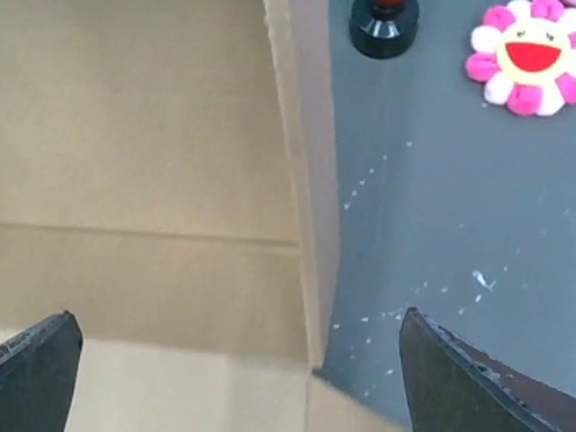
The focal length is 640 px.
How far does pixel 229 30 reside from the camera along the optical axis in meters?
0.221

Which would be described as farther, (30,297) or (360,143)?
(360,143)

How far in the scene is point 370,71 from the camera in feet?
1.294

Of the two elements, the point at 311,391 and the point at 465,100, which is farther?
the point at 465,100

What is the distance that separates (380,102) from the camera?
0.387m

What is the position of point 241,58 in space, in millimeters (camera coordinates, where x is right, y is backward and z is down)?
(-17, -229, -56)

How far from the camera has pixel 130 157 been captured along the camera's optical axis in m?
0.275

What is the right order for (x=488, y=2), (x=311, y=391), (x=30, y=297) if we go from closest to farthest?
1. (x=311, y=391)
2. (x=30, y=297)
3. (x=488, y=2)

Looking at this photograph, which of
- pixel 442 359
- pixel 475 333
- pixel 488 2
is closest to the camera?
pixel 442 359

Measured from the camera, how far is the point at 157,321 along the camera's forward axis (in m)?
0.293

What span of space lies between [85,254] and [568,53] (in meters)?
0.285

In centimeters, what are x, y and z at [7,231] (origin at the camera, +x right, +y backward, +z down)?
(-14.2, -31.7, 0.8)

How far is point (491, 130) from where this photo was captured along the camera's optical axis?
37.7 cm

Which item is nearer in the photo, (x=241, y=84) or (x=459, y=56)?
(x=241, y=84)

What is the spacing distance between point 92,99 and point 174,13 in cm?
5.6

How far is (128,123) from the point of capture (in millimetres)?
260

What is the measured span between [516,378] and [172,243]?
22.6 centimetres

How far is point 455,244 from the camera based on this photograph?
1.165ft

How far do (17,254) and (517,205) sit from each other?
26.7 centimetres

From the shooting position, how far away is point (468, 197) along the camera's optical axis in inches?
14.32

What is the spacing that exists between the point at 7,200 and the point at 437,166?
0.761 ft

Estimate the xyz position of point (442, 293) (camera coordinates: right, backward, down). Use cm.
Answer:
(8.2, -34.6, 4.2)

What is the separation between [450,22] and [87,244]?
25.5 cm
